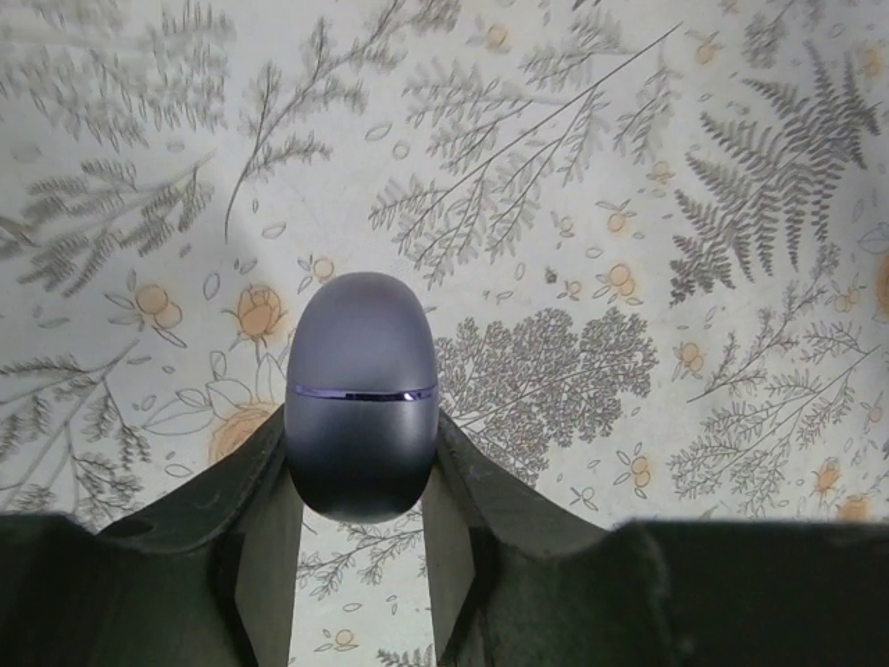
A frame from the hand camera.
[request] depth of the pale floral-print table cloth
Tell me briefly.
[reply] Depth: 27.0 cm.
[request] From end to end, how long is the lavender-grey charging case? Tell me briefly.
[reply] close to 4.4 cm
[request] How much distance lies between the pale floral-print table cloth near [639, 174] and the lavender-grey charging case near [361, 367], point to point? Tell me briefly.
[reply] 22.6 cm
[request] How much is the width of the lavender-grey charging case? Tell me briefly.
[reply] Probably around 2.5 cm.
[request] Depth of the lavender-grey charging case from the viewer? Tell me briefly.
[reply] Looks like 9.8 cm.
